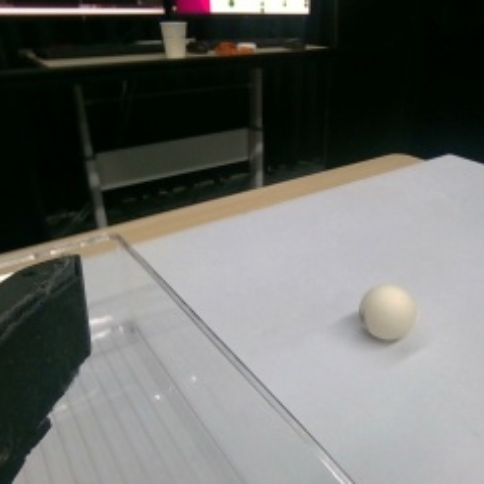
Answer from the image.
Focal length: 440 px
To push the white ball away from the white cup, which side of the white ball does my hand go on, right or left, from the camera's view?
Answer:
left
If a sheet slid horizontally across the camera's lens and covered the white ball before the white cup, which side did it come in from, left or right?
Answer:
right
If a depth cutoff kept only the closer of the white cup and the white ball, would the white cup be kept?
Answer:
no
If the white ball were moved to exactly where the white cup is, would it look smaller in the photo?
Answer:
yes
